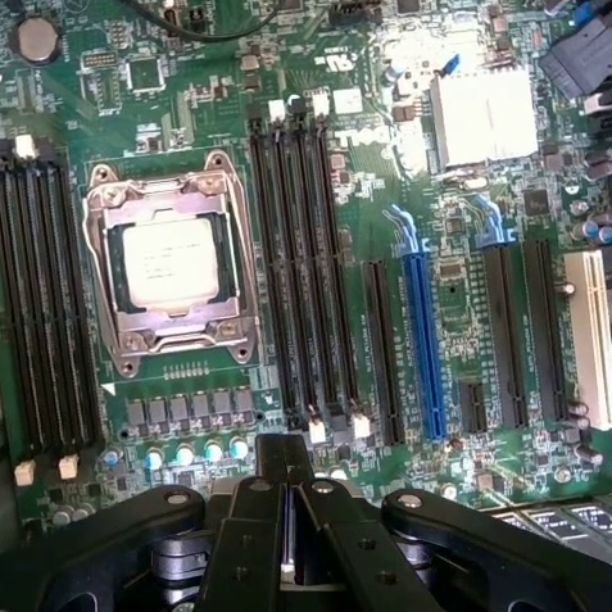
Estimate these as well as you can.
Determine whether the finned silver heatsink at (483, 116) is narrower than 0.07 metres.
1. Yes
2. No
1. Yes
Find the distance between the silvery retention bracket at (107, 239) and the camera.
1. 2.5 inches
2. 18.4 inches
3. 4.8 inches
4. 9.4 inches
4. 9.4 inches
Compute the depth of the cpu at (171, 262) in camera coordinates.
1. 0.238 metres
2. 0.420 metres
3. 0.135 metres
1. 0.238 metres
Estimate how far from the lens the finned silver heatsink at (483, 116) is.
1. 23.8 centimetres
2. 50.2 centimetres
1. 23.8 centimetres
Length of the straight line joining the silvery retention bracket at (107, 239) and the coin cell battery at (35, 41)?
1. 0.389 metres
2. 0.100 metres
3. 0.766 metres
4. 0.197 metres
2. 0.100 metres
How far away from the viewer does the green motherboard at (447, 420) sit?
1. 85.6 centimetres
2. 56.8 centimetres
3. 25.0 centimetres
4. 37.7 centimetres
3. 25.0 centimetres
